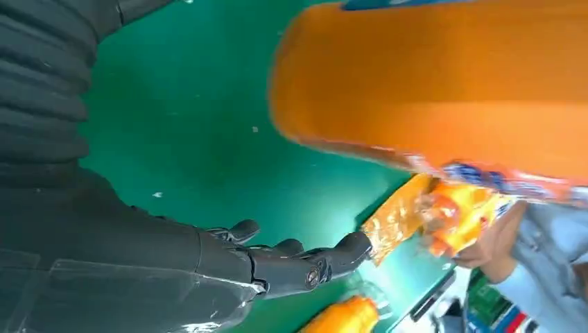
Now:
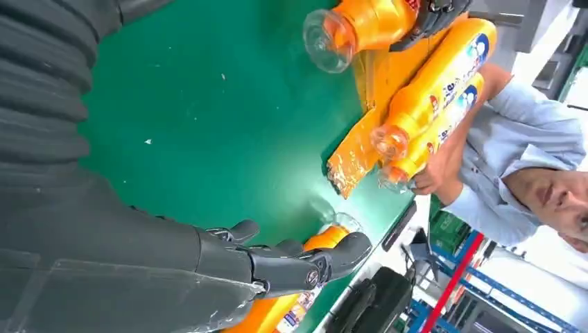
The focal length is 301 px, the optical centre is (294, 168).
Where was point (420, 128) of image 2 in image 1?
[475, 203]
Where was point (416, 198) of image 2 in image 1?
[456, 268]
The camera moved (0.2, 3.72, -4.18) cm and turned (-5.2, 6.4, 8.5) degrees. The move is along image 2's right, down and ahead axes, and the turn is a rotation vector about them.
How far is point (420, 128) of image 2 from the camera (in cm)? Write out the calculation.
Match in image 1: (475, 203)
Lens distortion: small
Corrected for the turn = (475, 203) rotated by (5.2, -6.4, -8.5) degrees = (433, 151)
Parallax in y = 151 − 128 = 23 px
Pixels from centre = 151 − 168 = -17 px
Depth = (focal length × move down − pixels from centre × move ahead) / parallax = (301 × 3.72 − (-17) × (-4.18)) / 23 = (1119.72 − 71.06) / 23 = 1048.66 / 23 = 45.6 cm
